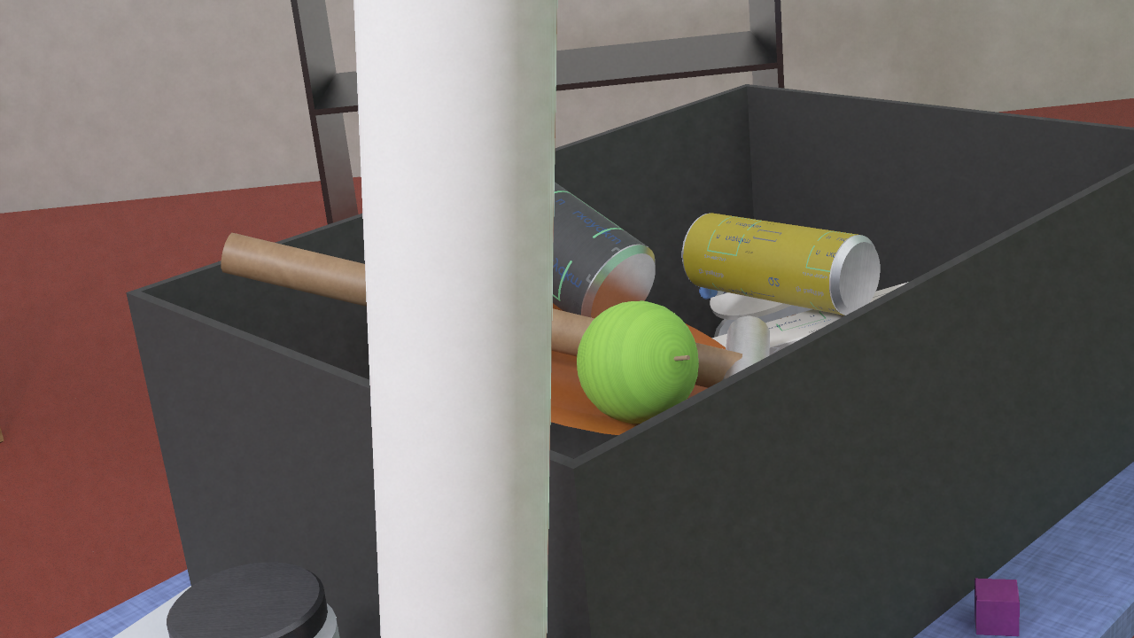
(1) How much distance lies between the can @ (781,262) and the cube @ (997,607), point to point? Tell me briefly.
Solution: Close to 255 millimetres.
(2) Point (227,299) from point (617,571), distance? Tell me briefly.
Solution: About 398 millimetres apart.
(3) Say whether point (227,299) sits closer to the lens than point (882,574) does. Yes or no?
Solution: No
